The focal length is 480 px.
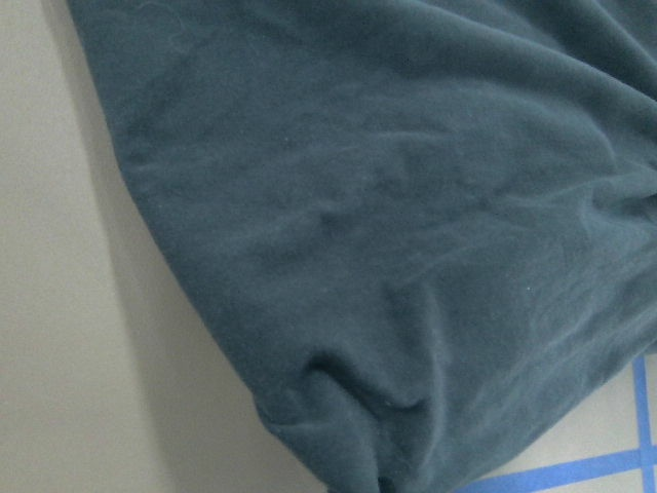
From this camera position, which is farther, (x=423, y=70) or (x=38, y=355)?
(x=423, y=70)

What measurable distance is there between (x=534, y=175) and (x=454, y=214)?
5.1cm

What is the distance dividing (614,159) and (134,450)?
0.25 meters

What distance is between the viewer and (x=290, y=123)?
187 mm

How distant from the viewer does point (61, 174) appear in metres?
0.16

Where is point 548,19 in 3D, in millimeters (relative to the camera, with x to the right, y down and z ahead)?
(118, -123, 255)

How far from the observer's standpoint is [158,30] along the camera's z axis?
0.17 metres

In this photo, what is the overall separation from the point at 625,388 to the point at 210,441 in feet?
0.71

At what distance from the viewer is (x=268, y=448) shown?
17.4cm

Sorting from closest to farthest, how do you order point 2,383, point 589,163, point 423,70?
point 2,383
point 423,70
point 589,163

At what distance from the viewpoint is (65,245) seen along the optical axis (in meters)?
0.16

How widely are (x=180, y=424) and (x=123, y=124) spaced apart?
10.6 cm

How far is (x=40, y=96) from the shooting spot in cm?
15.9

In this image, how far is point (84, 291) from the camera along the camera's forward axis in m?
0.16

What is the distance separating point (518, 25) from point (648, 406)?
21.5 cm

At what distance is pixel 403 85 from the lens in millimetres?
208

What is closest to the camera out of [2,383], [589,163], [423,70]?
[2,383]

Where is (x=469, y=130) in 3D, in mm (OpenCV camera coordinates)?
(62, -52, 211)

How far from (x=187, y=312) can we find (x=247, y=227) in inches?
1.45

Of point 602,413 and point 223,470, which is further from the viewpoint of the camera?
point 602,413

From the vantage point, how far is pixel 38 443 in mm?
146

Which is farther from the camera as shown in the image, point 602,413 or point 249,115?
point 602,413

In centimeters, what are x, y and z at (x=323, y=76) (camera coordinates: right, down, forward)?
(-0.2, -7.1, 19.7)
